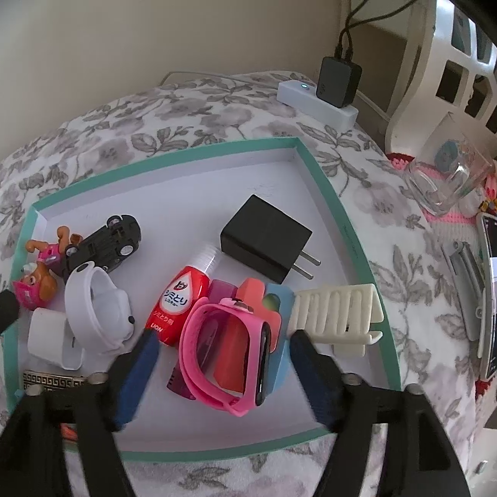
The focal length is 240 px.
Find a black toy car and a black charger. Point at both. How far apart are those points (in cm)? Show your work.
Black toy car: at (114, 240), depth ≈ 16.3 cm
Black charger: at (259, 237), depth ≈ 14.9 cm
Difference in the image plane ≈ 10.4 cm
Depth difference = 16.3 − 14.9 = 1.4 cm
Straight-line distance = √(difference in the image plane² + depth difference²) = √(10.4² + 1.4²) = 10.5 cm
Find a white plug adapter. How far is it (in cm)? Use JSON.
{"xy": [295, 94], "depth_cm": 24.6}
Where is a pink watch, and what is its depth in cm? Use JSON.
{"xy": [212, 395], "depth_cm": 11.1}
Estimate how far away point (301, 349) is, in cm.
9.4
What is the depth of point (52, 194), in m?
0.19
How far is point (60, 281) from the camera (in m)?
0.17
